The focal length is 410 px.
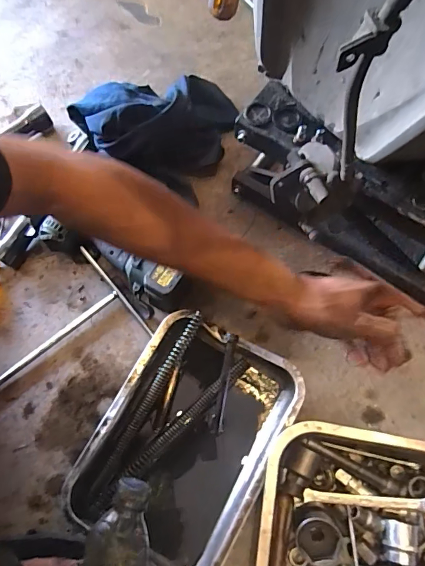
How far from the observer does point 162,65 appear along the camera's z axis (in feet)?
2.653

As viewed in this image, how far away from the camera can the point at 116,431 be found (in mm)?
541

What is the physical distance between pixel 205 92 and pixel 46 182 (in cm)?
48.3

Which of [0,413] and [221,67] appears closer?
[0,413]

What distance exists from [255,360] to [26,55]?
2.549ft

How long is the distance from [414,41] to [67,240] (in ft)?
1.564

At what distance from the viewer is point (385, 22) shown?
281 millimetres

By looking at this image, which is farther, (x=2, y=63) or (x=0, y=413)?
(x=2, y=63)

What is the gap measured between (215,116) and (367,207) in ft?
1.106

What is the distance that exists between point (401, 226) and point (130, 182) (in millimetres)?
330

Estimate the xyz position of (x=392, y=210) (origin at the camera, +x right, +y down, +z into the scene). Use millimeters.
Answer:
(203, -83, 498)

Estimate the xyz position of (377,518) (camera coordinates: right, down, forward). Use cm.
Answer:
(19.4, 28.6, 51.2)

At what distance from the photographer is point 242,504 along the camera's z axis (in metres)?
0.493

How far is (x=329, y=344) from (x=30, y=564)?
478mm

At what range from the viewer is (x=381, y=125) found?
18.18 inches

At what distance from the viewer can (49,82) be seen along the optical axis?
79.8 cm

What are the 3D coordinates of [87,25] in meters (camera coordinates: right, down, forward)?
(-0.263, -0.525, 0.833)

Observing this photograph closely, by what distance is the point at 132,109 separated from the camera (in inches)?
24.02

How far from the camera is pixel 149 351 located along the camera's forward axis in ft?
1.832

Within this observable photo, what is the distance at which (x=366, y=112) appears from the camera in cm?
47.0
